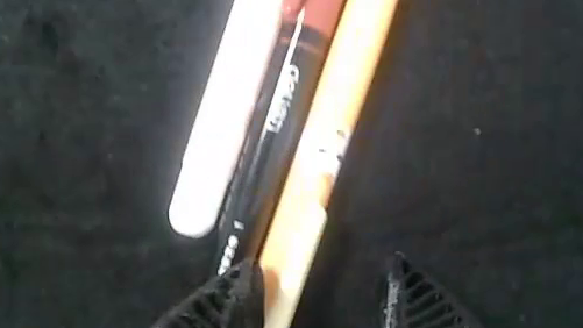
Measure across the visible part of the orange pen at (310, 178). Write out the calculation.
True span ≈ 1.2 cm
Opposite edges: (288, 171), (332, 186)
Apparent span = √((332 − 288)² + (186 − 171)²) = 46 px
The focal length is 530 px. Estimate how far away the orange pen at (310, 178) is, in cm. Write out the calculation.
Distance = focal length × true span / apparent span = 530 × 1.2 / 46 = 13.8 cm
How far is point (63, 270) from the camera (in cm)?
14.2
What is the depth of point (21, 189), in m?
0.141
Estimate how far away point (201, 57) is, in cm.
13.6
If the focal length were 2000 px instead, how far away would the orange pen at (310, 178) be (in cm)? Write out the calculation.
Distance = focal length × true span / apparent span = 2000 × 1.2 / 46 = 52.2 cm
